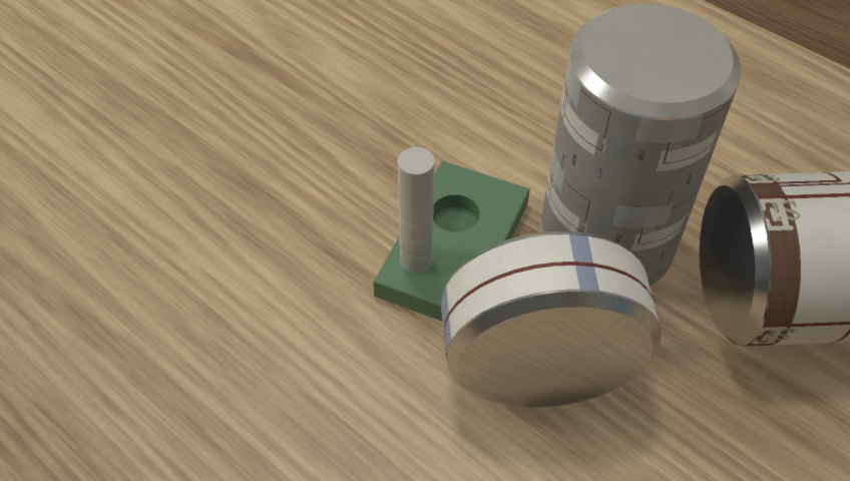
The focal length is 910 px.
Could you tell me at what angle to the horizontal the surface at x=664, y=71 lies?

roughly 0 deg

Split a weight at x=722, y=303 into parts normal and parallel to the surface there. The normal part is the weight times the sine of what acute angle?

roughly 0 deg

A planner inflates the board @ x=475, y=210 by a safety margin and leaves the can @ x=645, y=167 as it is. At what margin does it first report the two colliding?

roughly 1.0 centimetres

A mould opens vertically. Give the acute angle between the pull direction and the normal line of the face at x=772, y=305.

roughly 65 deg

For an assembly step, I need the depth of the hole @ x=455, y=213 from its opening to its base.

roughly 1.0 centimetres

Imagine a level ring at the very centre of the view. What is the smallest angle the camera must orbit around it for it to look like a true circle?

roughly 38 deg

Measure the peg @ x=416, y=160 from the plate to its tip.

roughly 6.8 centimetres

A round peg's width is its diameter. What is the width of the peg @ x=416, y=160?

roughly 1.5 centimetres

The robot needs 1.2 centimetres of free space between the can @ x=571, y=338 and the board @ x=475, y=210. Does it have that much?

no

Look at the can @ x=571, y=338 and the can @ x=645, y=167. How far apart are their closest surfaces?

roughly 2.1 centimetres

